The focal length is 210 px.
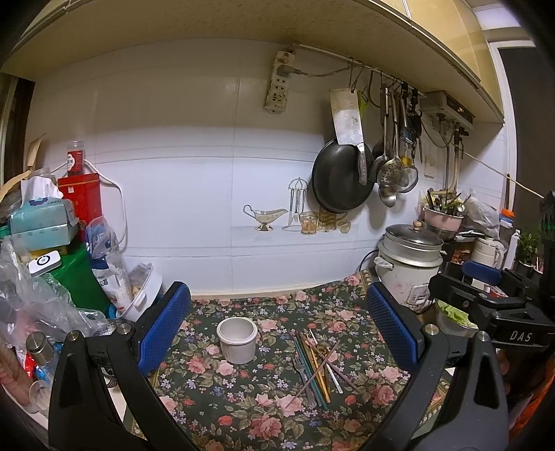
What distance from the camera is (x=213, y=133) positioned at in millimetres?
531

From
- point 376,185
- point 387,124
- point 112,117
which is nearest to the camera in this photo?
point 112,117

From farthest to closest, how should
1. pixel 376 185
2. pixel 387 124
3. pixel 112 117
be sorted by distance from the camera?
pixel 376 185
pixel 387 124
pixel 112 117

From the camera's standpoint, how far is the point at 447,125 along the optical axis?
66.1cm

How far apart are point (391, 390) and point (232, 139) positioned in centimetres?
76.4

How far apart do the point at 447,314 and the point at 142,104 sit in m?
1.06

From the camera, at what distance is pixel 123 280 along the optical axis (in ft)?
1.35

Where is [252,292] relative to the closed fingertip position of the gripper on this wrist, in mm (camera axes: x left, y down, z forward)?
(84, 195, 553)

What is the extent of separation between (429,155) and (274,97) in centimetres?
74.0

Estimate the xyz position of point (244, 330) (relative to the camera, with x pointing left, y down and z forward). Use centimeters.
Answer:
(8.2, 25.8, 46.5)

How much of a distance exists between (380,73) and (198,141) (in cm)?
62.8

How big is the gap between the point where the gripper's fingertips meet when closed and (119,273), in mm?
484

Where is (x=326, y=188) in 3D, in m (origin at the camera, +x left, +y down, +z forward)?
(-0.136, -0.099, 0.587)

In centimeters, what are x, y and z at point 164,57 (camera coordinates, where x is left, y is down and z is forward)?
(33.4, -49.1, 41.7)

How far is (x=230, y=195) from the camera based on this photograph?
591mm

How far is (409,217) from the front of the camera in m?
0.80

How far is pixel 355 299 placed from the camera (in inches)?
26.31

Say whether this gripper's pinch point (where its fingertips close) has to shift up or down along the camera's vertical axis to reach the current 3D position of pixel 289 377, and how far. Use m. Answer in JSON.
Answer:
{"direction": "down", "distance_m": 0.319}

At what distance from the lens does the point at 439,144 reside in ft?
2.46

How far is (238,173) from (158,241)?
1.034ft

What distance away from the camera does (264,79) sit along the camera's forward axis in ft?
1.71

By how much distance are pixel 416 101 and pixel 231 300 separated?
98.0 centimetres

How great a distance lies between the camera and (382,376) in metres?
0.38

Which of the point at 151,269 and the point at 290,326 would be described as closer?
the point at 151,269

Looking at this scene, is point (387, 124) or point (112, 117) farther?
point (387, 124)

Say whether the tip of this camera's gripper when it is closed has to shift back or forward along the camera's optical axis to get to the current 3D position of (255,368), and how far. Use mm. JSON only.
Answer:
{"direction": "forward", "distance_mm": 288}
